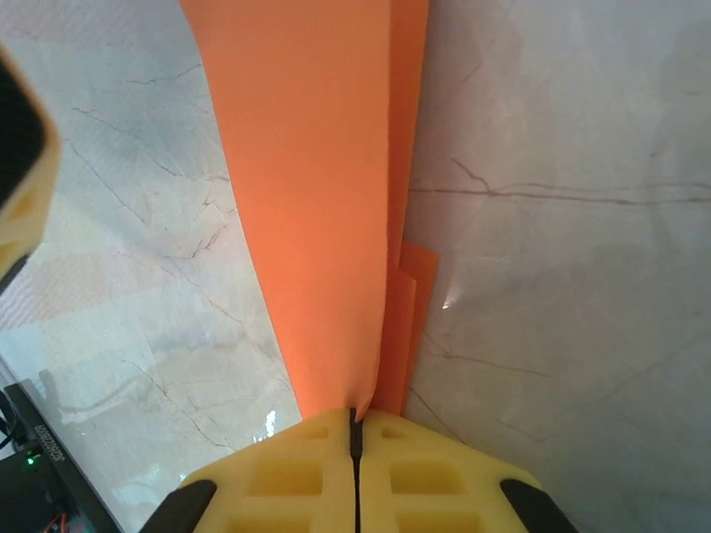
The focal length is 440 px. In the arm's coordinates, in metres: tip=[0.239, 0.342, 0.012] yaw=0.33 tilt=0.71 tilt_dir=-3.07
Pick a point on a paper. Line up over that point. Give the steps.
Paper: at (314, 78)
Spot straight below the gripper: (366, 425)
Offset right in the image ≈ -0.006 m
Offset up in the image ≈ 0.070 m
Image right, in the arm's axes = (cos(yaw), sin(yaw)) = (cos(0.33), sin(0.33)) = (0.946, 0.324)
Image up, in the arm's axes = (-sin(yaw), cos(yaw)) = (-0.324, 0.946)
Move = offset right · image right + offset up · image up = -0.006 · (0.946, 0.324) + 0.070 · (-0.324, 0.946) = (-0.028, 0.064) m
Goal = tip + move = (0.239, 0.342) + (-0.028, 0.064) = (0.211, 0.406) m
Distance to move = √((-0.028)² + 0.064²) = 0.070 m
Lined up before moving (within 0.02 m)? 0.070 ≥ 0.02, so no
